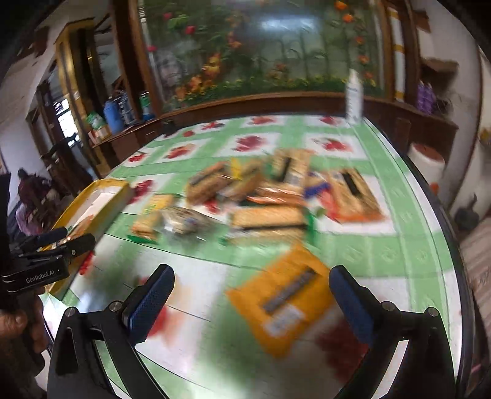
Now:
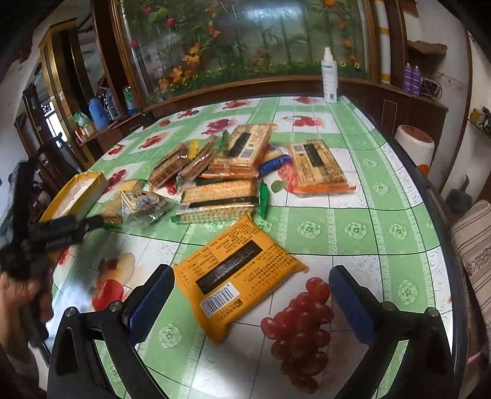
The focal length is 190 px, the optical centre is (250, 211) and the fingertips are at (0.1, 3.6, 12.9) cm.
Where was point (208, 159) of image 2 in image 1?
[253, 181]
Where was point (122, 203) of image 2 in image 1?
[164, 221]
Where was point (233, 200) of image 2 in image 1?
[283, 226]
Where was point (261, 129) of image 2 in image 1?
[301, 155]
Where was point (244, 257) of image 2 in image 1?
[303, 282]
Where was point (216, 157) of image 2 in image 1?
[260, 180]
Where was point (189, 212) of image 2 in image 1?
[242, 236]
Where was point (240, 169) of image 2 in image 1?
[288, 195]
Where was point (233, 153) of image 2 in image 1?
[279, 178]
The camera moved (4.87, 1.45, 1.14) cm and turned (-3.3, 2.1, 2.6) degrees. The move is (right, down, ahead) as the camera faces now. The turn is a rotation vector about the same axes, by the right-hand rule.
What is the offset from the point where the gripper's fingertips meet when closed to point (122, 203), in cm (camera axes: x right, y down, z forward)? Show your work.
In image 1: (164, 221)
Lens distortion: too large to triangulate
Depth by eye: about 19.9 cm
Right of the camera: about -16.1 cm
Down from the camera: about -1.0 cm
Offset = (right, down, depth) - fingertips = (-16.1, -1.0, 19.9) - (0.1, 3.6, 12.9) = (-16.2, -4.6, 7.0) cm
Would the fingertips close on that exact spot? no
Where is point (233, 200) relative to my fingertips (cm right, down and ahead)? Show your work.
In image 1: (283, 226)
Lens distortion: small
Corrected for the turn = (283, 226) rotated by (3.3, -2.1, -2.6) degrees = (276, 214)
Parallax in x = 276 - 233 = 43 px
Pixels from centre = 276 - 250 = 26 px
Depth = (focal length * move right - pixels from centre * move ahead) / parallax = (190 * 4.87 - 26 * 1.14) / 43 = (925.3 - 29.64) / 43 = 895.66 / 43 = 20.8 cm
Right of the camera = (x - centre x) * depth / focal length = (233 - 250) * 20.8 / 190 = -1.9 cm
Down from the camera = (y - centre y) * depth / focal length = (200 - 211) * 20.8 / 190 = -1.2 cm
Offset = (right, down, depth) - fingertips = (-1.9, -1.2, 20.8) - (0.1, 3.6, 12.9) = (-2.0, -4.8, 7.9) cm
Would the fingertips close on that exact spot? no
